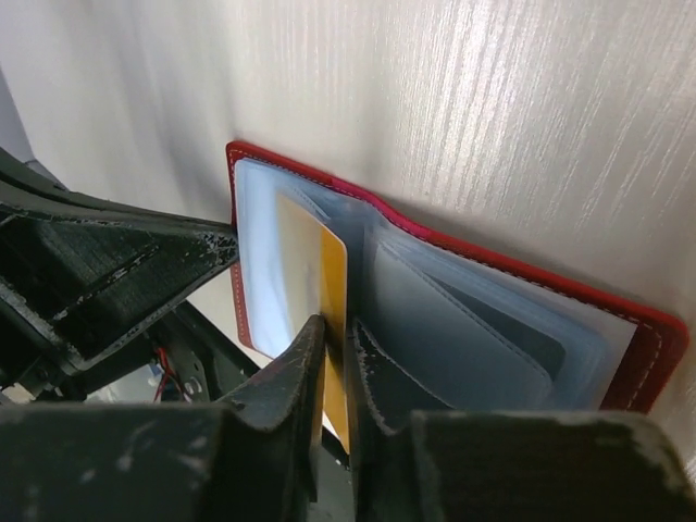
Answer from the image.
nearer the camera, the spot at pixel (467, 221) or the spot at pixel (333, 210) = the spot at pixel (467, 221)
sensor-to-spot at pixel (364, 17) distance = 108 mm
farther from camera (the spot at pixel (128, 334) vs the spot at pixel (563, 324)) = the spot at pixel (128, 334)
